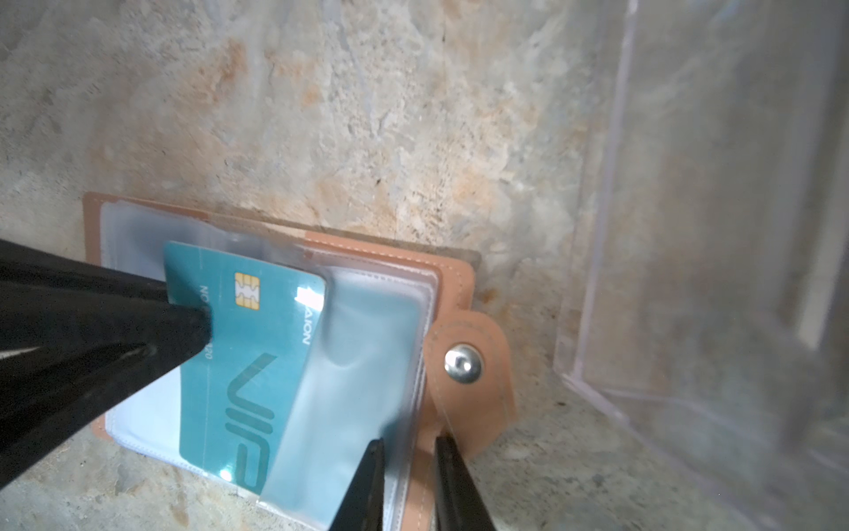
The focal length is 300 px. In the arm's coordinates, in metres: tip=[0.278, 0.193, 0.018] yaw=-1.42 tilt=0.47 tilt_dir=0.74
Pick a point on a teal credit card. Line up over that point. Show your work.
Teal credit card: pixel (263, 299)
Going straight down, the gripper lands at: (420, 436)
Gap right in the picture ≈ -0.055 m
Gap up in the picture ≈ 0.044 m
Picture right, in the arm's axes = (cos(yaw), sin(yaw)) = (cos(-1.42), sin(-1.42)) = (0.150, -0.989)
Picture up, in the arm's axes = (-sin(yaw), cos(yaw)) = (0.989, 0.150)
Move = gap right * picture right + gap up * picture up = -0.055 * (0.150, -0.989) + 0.044 * (0.989, 0.150) = (0.035, 0.061) m
Goal = tip + move = (0.278, 0.193) + (0.035, 0.061) = (0.313, 0.254) m
Distance to move = sqrt(0.035^2 + 0.061^2) = 0.070 m
Lined up before the move (within 0.02 m)? 0.070 >= 0.02, so no
